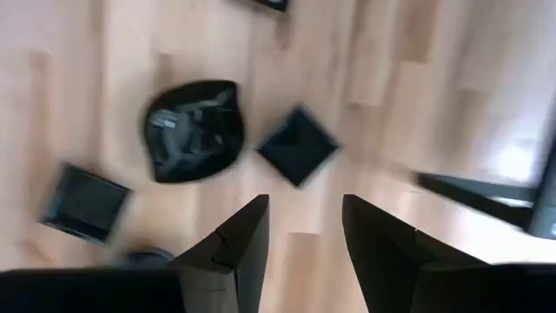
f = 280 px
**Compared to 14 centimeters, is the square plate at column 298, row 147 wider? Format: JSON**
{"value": false}

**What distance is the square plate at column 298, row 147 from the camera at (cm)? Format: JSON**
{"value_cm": 28.0}

